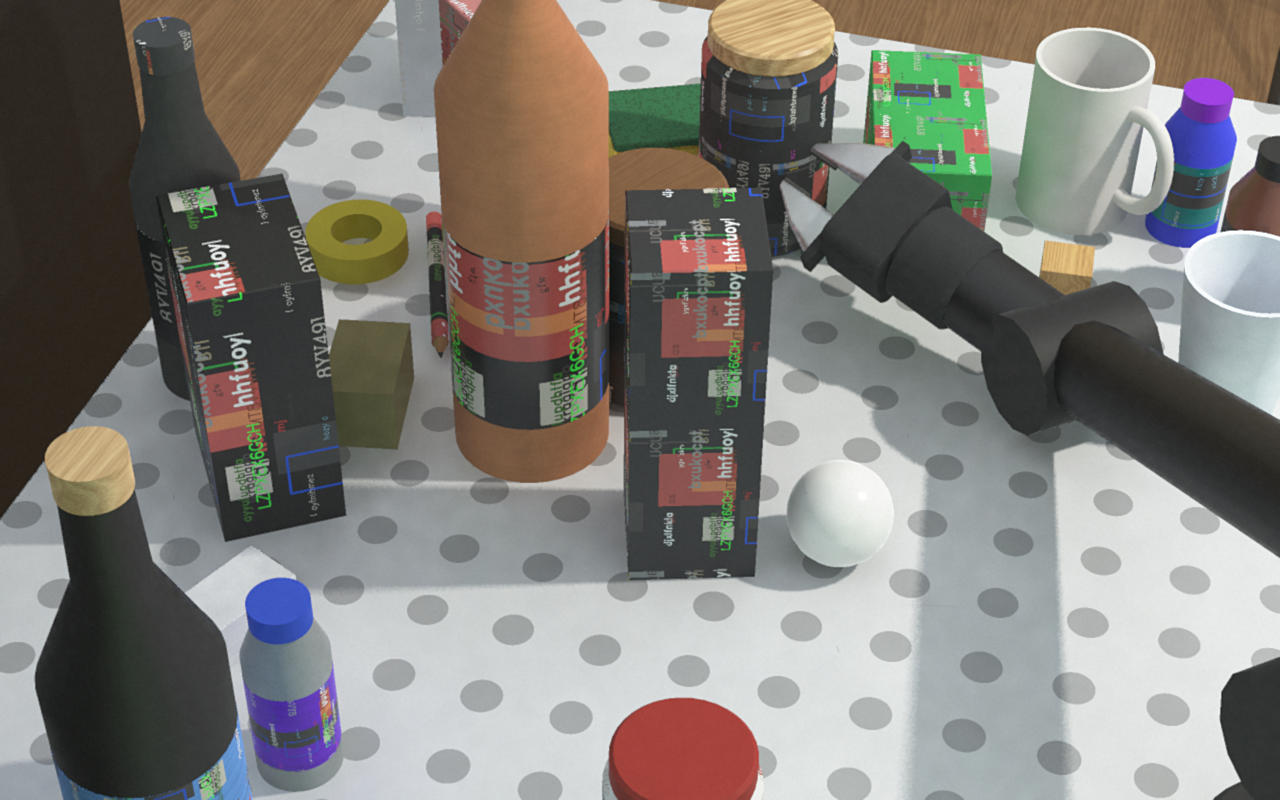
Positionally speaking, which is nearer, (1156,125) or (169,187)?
(169,187)

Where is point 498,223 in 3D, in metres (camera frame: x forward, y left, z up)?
(1.125, 0.071, 0.089)

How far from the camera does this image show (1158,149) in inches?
53.28

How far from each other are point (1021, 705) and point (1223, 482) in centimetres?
17.1

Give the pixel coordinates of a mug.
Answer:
(1089, 133)

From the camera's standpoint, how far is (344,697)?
1122 millimetres

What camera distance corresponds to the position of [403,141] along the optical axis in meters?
1.490

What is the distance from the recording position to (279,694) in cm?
103.0

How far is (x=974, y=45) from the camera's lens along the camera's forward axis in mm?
3147

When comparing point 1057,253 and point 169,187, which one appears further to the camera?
point 1057,253

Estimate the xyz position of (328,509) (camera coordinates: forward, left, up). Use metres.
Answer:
(1.212, 0.169, -0.060)

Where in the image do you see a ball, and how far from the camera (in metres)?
(839, 513), 1.156 metres

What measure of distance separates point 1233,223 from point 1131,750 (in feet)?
1.184

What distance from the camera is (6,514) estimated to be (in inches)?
48.00

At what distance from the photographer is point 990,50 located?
3138mm

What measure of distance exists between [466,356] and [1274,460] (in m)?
0.432

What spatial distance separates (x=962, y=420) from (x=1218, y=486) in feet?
0.892

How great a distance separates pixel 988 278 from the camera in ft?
4.094

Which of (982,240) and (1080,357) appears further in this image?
(982,240)
